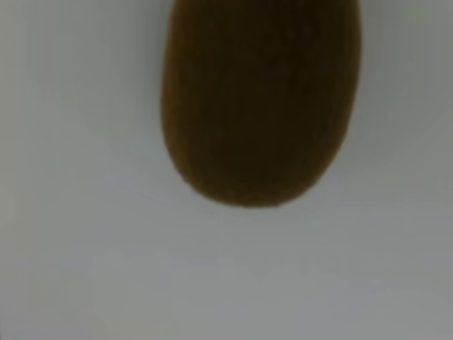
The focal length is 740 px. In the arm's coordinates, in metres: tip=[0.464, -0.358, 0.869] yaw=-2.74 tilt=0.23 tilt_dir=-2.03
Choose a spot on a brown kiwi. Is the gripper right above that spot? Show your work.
Brown kiwi: at (262, 63)
Spot straight below the gripper: (194, 115)
Gap right in the picture ≈ 0.018 m
Gap up in the picture ≈ 0.015 m
Picture right, in the arm's axes = (cos(yaw), sin(yaw)) = (cos(-2.74), sin(-2.74)) = (-0.920, -0.391)
Picture up, in the arm's axes = (-sin(yaw), cos(yaw)) = (0.391, -0.920)
Move = gap right × picture right + gap up × picture up = 0.018 × (-0.920, -0.391) + 0.015 × (0.391, -0.920) = (-0.011, -0.021) m
New position = tip + move = (0.464, -0.358) + (-0.011, -0.021) = (0.453, -0.379) m
Length of the move = √((-0.011)² + (-0.021)²) = 0.024 m
Lined up (within 0.02 m)? 0.024 ≥ 0.02, so no
